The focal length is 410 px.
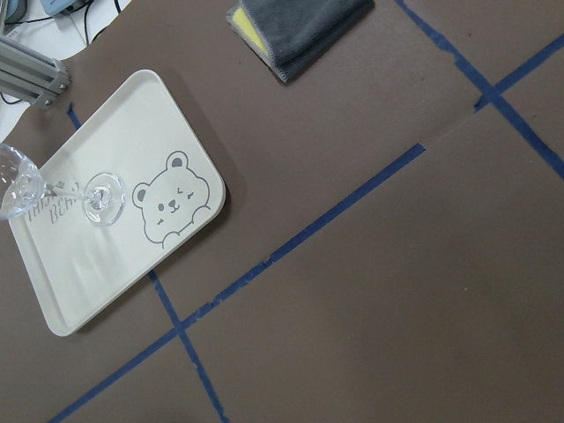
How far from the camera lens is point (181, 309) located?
459mm

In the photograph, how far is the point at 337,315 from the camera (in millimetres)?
389

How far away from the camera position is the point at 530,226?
33.4 centimetres

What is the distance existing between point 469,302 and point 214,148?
0.999 feet

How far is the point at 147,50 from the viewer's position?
20.65 inches

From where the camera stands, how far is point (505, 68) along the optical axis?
0.35 metres

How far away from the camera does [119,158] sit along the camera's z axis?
52.1 cm

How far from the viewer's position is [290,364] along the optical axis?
40.2cm

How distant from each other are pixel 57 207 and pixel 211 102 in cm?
26.6

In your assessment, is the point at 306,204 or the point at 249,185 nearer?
the point at 306,204

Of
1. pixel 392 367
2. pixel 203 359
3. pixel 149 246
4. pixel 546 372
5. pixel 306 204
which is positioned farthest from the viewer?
pixel 149 246

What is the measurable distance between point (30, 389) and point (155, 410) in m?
0.21

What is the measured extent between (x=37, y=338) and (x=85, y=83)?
353 mm

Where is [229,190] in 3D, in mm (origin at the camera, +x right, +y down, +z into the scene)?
(-59, -22, 452)

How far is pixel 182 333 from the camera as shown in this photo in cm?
45.5

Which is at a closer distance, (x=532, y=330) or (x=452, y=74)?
(x=532, y=330)

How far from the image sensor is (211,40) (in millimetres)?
486

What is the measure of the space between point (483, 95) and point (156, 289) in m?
0.40

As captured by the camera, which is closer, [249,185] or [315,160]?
[315,160]

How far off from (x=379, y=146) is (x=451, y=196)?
8.1 centimetres

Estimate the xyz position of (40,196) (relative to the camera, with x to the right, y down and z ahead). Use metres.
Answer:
(-0.256, -0.014, 0.429)

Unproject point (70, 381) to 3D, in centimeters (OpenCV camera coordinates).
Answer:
(-27.0, 21.6, 51.4)

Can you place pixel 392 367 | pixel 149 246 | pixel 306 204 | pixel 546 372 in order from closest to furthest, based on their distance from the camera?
pixel 546 372 < pixel 392 367 < pixel 306 204 < pixel 149 246
